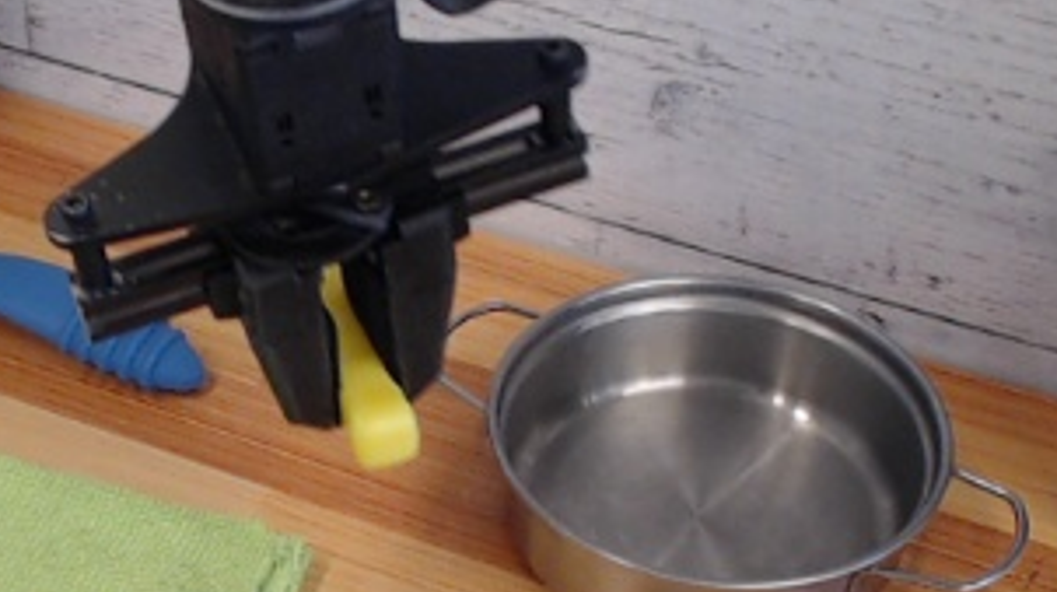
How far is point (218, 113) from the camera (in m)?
0.387
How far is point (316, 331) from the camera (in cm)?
39.9
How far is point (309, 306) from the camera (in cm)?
39.3
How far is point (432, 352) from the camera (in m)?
0.418
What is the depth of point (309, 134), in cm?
36.6
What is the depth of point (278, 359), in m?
0.402
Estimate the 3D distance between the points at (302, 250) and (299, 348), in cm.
2.1
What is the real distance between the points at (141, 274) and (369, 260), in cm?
5.0
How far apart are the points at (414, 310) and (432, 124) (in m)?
0.039
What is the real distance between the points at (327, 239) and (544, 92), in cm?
4.8
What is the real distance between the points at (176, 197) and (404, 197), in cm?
4.3
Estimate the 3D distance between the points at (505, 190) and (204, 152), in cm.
6.0
